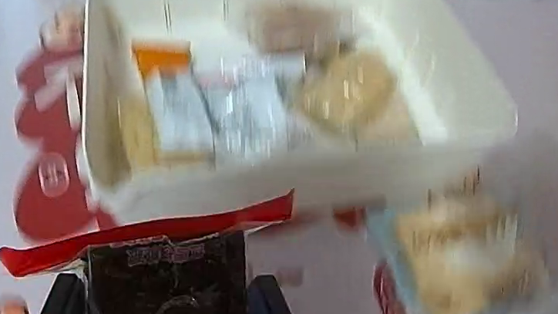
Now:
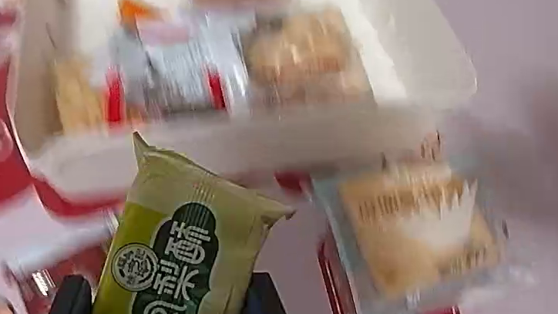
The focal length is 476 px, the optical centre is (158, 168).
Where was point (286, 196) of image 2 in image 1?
[341, 230]
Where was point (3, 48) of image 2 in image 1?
[56, 84]
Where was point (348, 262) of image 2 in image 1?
[405, 291]
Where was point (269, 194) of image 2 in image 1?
[325, 228]
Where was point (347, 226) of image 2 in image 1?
[402, 257]
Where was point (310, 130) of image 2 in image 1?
[370, 167]
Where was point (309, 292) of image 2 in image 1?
out of view
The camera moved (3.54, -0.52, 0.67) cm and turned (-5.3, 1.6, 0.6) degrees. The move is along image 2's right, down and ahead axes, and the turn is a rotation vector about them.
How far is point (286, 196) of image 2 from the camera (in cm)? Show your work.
Match in image 1: (341, 230)
Lens distortion: too large to triangulate
Estimated depth ≈ 33.2 cm
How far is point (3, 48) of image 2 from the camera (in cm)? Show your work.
Match in image 1: (56, 84)
Lens distortion: too large to triangulate
Estimated depth ≈ 42.8 cm
